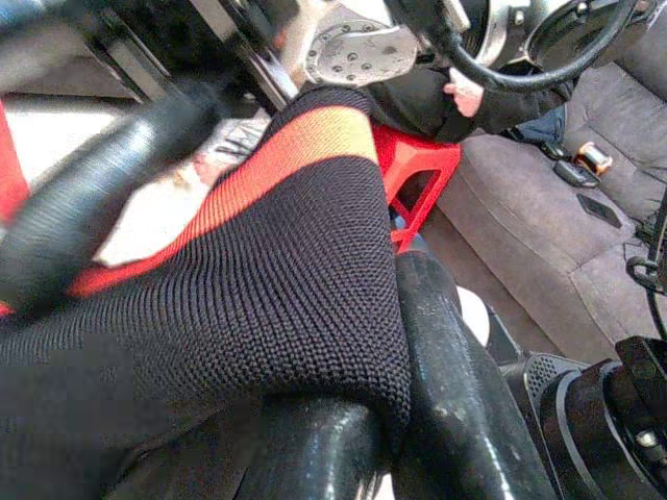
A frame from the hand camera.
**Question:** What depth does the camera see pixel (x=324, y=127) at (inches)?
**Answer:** 3.3

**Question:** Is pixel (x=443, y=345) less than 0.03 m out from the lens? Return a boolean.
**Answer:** false

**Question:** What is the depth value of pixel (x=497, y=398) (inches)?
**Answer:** 2.4

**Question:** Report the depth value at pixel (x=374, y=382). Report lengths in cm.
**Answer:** 5.5

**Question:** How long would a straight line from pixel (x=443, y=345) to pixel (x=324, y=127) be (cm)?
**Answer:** 4.7

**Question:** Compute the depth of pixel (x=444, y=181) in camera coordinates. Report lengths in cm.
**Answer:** 120.8

